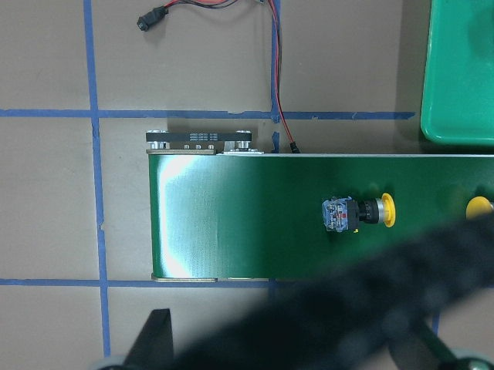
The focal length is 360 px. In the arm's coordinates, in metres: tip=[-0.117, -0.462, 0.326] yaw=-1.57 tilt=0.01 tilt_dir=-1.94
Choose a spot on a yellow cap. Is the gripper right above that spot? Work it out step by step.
Yellow cap: pixel (390, 211)
Where the gripper would land: (258, 209)
Gap right in the image ≈ 0.149 m
Gap up in the image ≈ -0.003 m
Image right, in the arm's axes = (cos(yaw), sin(yaw)) = (cos(-1.57), sin(-1.57)) = (0.001, -1.000)
Image up, in the arm's axes = (-sin(yaw), cos(yaw)) = (1.000, 0.001)
Move = gap right × image right + gap up × image up = 0.149 × (0.001, -1.000) + (-0.003) × (1.000, 0.001) = (-0.003, -0.149) m
New position = tip + move = (-0.117, -0.462) + (-0.003, -0.149) = (-0.120, -0.611) m
Length of the move = √((-0.003)² + (-0.149)²) = 0.149 m
Lined up (within 0.02 m)? 0.149 ≥ 0.02, so no
